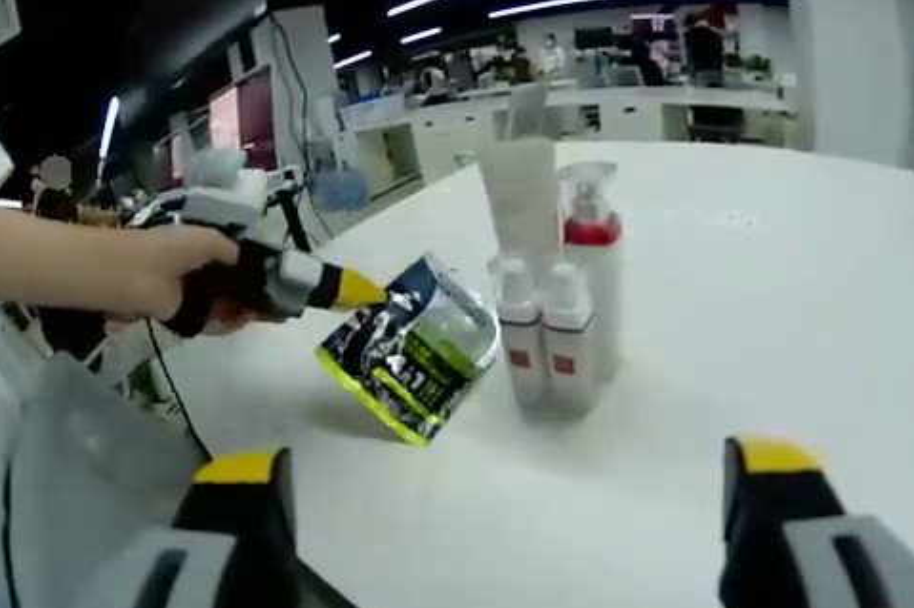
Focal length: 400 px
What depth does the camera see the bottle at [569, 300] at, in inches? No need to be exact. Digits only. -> 9
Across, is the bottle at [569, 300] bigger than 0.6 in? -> yes
